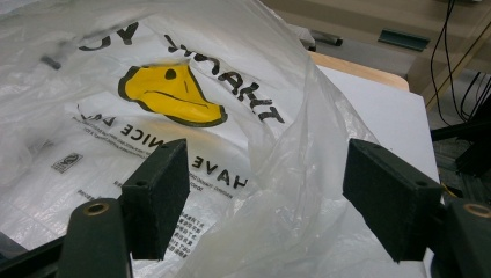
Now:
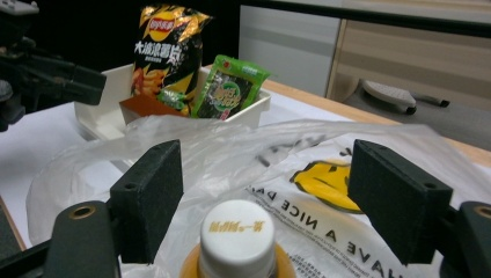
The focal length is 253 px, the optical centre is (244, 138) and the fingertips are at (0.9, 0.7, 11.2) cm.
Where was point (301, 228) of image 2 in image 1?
[141, 151]
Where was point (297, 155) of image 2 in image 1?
[114, 58]
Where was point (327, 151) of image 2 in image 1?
[152, 48]
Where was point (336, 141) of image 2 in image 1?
[152, 29]
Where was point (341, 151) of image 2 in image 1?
[168, 45]
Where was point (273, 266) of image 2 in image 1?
out of view
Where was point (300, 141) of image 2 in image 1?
[102, 33]
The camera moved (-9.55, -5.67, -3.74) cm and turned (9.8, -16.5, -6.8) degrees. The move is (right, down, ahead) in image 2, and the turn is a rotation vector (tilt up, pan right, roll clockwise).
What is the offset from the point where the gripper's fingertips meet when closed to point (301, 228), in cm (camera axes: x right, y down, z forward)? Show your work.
In image 1: (141, 151)
Lens distortion: small
With the camera's turn undone = (141, 151) rotated by (-9.8, 16.5, 6.8) degrees = (215, 185)
Disparity in x = 215 − 301 = -86 px
Pixels from centre = 215 − 244 = -29 px
Depth = (focal length × move right − pixels from centre × move ahead) ÷ disparity = (253 × (-9.55) − (-29) × (-3.74)) ÷ (-86) = (-2416.15 − 108.46) ÷ (-86) = -2524.61 ÷ (-86) = 29.4 cm
Right of the camera = (x − centre x) × depth ÷ focal length = (301 − 244) × 29.4 ÷ 253 = 6.6 cm
Down from the camera = (y − centre y) × depth ÷ focal length = (228 − 138) × 29.4 ÷ 253 = 10.5 cm
Offset = (right, down, depth) − fingertips = (6.6, 10.5, 29.4) − (0.9, 0.7, 11.2) = (5.7, 9.8, 18.2) cm
Would the fingertips close on that exact spot? no
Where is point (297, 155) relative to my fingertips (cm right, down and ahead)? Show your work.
In image 1: (114, 58)
Lens distortion: small
With the camera's turn undone = (114, 58) rotated by (-9.8, 16.5, 6.8) degrees = (206, 100)
Disparity in x = 206 − 297 = -91 px
Pixels from centre = 206 − 244 = -38 px
Depth = (focal length × move right − pixels from centre × move ahead) ÷ disparity = (253 × (-9.55) − (-38) × (-3.74)) ÷ (-91) = (-2416.15 − 142.12) ÷ (-91) = -2558.27 ÷ (-91) = 28.1 cm
Right of the camera = (x − centre x) × depth ÷ focal length = (297 − 244) × 28.1 ÷ 253 = 5.9 cm
Down from the camera = (y − centre y) × depth ÷ focal length = (155 − 138) × 28.1 ÷ 253 = 1.9 cm
Offset = (right, down, depth) − fingertips = (5.9, 1.9, 28.1) − (0.9, 0.7, 11.2) = (5.0, 1.2, 16.9) cm
Would the fingertips close on that exact spot? no
